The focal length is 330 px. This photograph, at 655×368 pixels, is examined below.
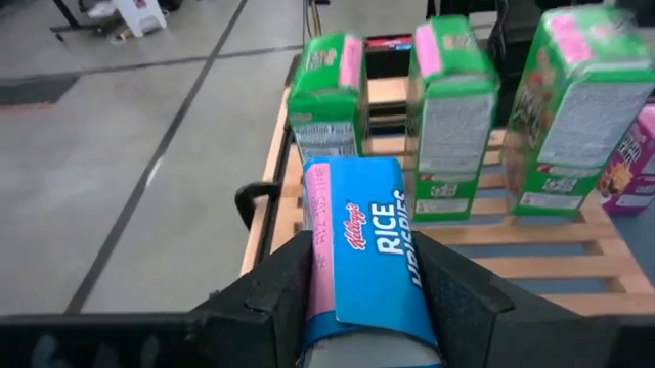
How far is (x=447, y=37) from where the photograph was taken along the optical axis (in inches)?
7.38

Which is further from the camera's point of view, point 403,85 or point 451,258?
point 403,85

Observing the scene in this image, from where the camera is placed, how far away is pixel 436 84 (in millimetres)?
168

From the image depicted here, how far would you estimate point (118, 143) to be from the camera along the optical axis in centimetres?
204.3

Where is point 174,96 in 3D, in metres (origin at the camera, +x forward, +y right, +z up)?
(2.335, -1.104, 0.643)

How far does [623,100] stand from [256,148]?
5.890 ft

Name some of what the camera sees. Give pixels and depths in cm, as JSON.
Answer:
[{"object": "blue box", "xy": [364, 250], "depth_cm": 9.0}]

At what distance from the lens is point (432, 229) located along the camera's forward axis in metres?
0.248

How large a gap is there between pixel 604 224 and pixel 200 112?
2250 millimetres

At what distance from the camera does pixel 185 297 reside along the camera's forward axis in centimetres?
130.2

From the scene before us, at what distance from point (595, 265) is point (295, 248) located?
8.90 inches

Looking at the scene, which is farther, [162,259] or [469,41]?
[162,259]

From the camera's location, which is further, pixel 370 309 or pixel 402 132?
pixel 402 132

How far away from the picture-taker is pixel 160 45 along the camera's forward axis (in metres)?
2.931

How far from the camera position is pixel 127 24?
330.5 cm

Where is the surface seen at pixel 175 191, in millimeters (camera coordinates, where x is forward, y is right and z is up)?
(1706, -800, -23)

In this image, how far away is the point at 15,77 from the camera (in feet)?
9.348

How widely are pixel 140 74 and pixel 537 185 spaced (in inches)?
120.51
